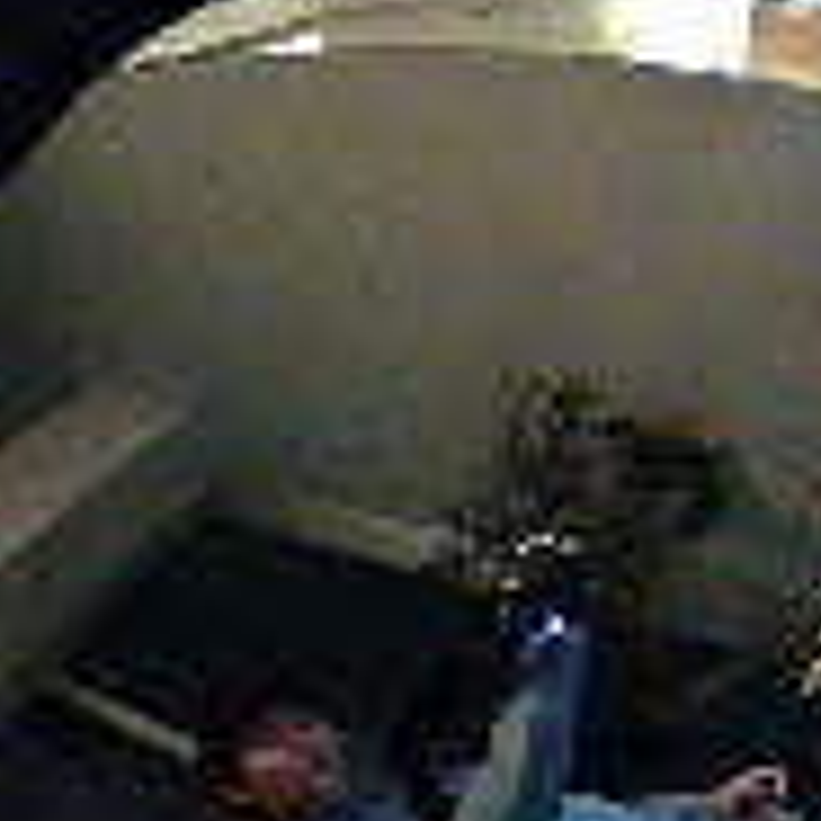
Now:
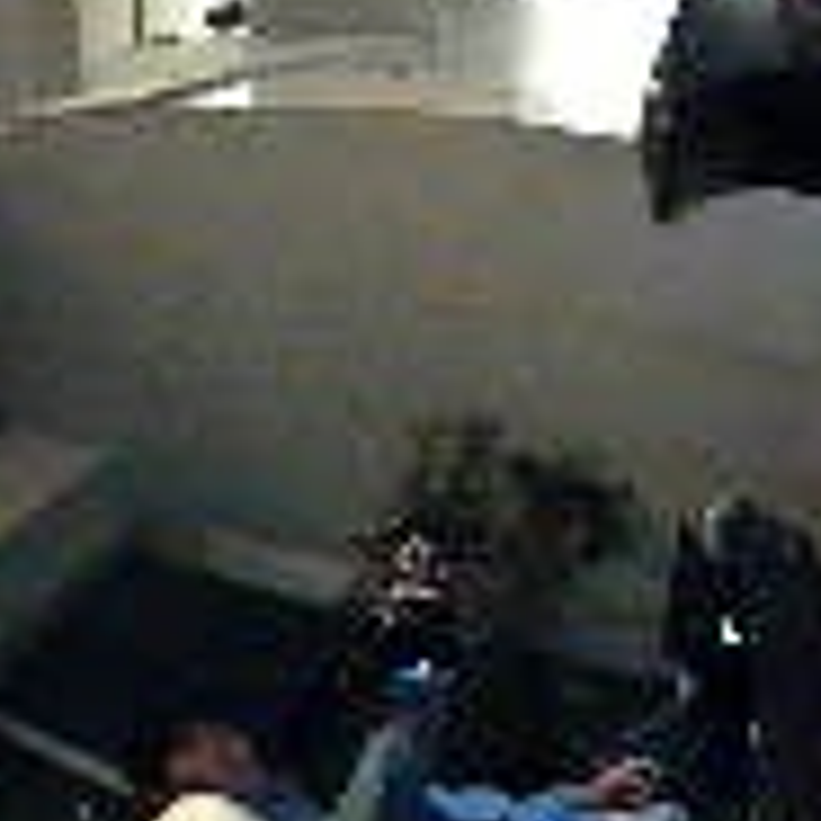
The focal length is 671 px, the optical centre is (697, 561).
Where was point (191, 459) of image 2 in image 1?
[272, 419]
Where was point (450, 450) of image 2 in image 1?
[546, 413]
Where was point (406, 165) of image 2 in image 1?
[495, 104]
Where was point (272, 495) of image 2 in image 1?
[356, 455]
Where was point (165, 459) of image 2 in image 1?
[244, 419]
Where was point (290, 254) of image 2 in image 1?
[371, 203]
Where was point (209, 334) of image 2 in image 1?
[287, 290]
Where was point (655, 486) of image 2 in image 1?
[765, 446]
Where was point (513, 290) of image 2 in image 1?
[614, 238]
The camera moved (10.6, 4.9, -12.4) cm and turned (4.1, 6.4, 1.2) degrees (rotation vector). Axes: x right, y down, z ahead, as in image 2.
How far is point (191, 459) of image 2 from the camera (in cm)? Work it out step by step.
Same point in image 1: (272, 419)
Lens distortion: too large to triangulate
Estimated depth ≈ 223.0 cm
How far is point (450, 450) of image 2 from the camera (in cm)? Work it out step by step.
Same point in image 1: (546, 413)
Lens distortion: too large to triangulate
Estimated depth ≈ 211.7 cm
